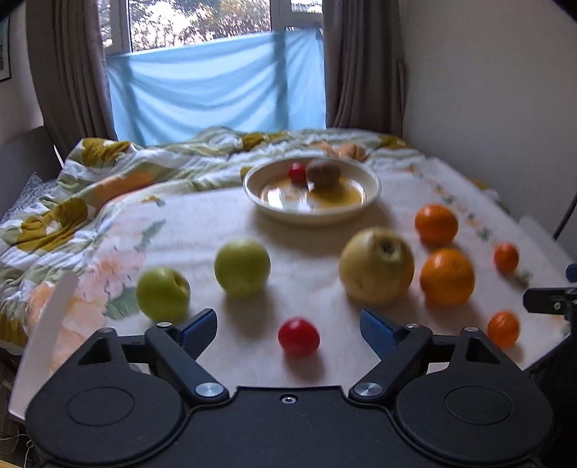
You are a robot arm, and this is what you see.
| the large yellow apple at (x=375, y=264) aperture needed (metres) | 0.067 |
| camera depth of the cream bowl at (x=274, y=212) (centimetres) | 31.2 |
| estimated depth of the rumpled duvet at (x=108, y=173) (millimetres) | 828 |
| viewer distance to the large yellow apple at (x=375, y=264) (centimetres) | 20.8 |
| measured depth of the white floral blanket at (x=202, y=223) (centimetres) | 35.0 |
